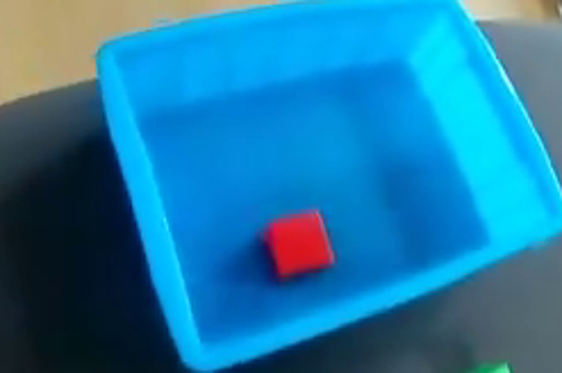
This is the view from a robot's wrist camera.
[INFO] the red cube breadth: 35 mm
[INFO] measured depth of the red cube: 246 mm
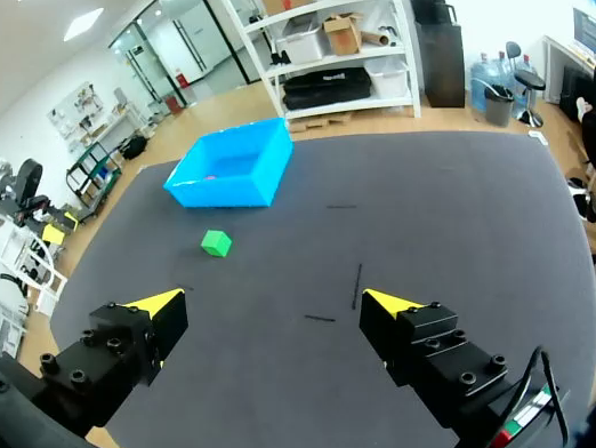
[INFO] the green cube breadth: 48 mm
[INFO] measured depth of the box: 371 mm
